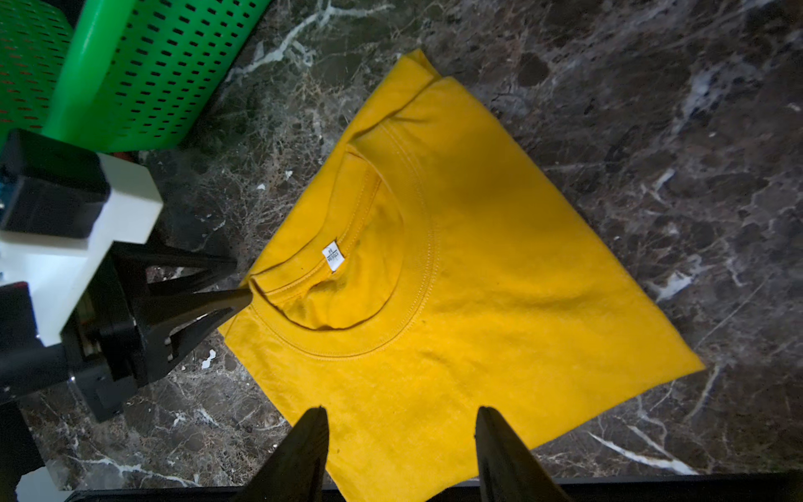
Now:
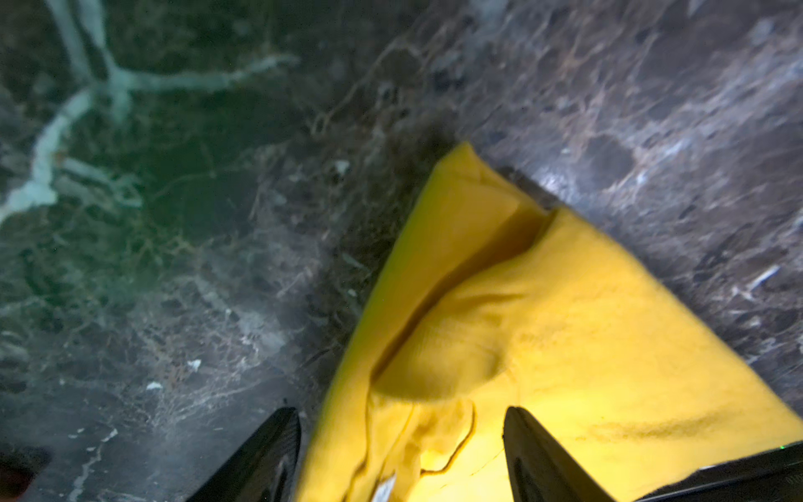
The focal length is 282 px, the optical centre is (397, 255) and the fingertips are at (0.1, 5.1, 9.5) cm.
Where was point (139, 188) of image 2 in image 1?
[313, 57]
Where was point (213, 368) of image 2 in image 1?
[295, 180]
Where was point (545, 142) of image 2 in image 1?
[498, 53]
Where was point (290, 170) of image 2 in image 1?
[377, 55]
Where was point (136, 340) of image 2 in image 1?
[270, 148]
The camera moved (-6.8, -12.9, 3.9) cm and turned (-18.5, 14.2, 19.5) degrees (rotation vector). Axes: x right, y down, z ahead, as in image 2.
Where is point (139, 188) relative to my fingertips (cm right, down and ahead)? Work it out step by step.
In image 1: (313, 57)
Lens distortion: small, but non-square pixels can throw off triangulation
Depth ~ 8.8 cm
Right of the camera = (x - centre x) * depth / focal length = (139 - 397) * 8.8 / 282 = -8.1 cm
Down from the camera = (y - centre y) * depth / focal length = (188 - 255) * 8.8 / 282 = -2.1 cm
Offset = (right, down, depth) - fingertips = (-8.1, -2.1, 8.8) - (0.1, 5.1, 9.5) = (-8.2, -7.2, -0.7) cm
Between the fingers? no
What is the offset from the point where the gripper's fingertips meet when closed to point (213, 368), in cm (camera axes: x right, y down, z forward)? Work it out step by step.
In image 1: (295, 180)
Lens distortion: small
Corrected for the turn = (295, 180) rotated by (18.5, -14.2, -19.5) degrees = (139, 117)
Shift in y = 117 - 368 = -251 px
Pixels from centre = 117 - 255 = -138 px
Depth = (focal length * move down - pixels from centre * move ahead) / shift = (282 * (-12.9) - (-138) * 3.9) / (-251) = (-3637.8 - (-538.2)) / (-251) = -3099.6 / (-251) = 12.3 cm
Right of the camera ~ -8.0 cm
Down from the camera ~ 4.6 cm
Offset = (right, down, depth) - fingertips = (-8.0, 4.6, 12.3) - (0.1, 5.1, 9.5) = (-8.1, -0.5, 2.8) cm
Between the fingers? no
